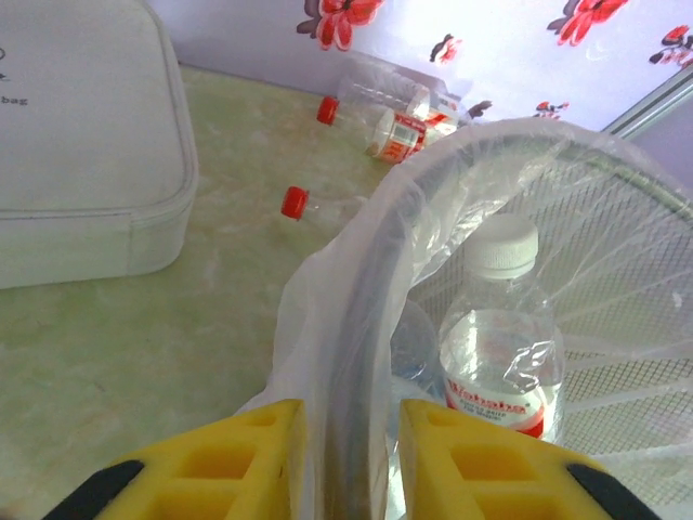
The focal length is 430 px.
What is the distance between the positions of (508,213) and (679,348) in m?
0.13

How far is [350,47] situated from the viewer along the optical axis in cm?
52.6

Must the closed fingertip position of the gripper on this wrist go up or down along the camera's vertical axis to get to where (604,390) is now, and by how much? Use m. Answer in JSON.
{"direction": "down", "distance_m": 0.048}

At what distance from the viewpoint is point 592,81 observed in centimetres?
67.6

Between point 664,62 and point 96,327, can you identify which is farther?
point 664,62

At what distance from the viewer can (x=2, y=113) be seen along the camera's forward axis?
269mm

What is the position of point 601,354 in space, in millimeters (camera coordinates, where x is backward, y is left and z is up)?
(-250, -151, -56)

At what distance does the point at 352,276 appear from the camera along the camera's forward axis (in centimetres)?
10.3

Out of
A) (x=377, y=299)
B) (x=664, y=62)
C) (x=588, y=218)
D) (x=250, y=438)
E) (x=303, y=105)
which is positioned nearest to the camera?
(x=250, y=438)

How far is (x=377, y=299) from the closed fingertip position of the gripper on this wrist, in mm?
22

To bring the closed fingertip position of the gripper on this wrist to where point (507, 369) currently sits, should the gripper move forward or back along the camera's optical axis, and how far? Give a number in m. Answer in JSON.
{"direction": "forward", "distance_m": 0.108}

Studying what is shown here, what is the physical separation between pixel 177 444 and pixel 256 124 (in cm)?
46.1

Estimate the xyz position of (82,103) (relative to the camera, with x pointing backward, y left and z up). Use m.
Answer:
(-0.297, 0.186, 0.110)

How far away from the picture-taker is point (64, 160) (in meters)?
0.27

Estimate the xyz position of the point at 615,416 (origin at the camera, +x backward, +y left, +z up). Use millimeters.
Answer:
(-246, -157, -92)

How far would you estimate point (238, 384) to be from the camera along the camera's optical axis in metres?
0.35

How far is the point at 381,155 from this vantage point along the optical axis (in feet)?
1.72

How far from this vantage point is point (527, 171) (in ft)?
0.57

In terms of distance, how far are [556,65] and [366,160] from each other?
0.34 meters

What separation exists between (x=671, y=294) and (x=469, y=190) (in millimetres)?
150

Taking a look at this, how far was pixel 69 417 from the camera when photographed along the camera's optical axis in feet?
0.95

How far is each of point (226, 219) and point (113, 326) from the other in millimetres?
141

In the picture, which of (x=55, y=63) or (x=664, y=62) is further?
(x=664, y=62)

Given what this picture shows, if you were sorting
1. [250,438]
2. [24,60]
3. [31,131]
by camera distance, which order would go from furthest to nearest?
[24,60] → [31,131] → [250,438]

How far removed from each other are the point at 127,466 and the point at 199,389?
292mm

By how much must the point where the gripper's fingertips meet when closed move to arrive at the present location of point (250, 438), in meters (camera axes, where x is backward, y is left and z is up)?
(0.024, 0.017, 0.000)
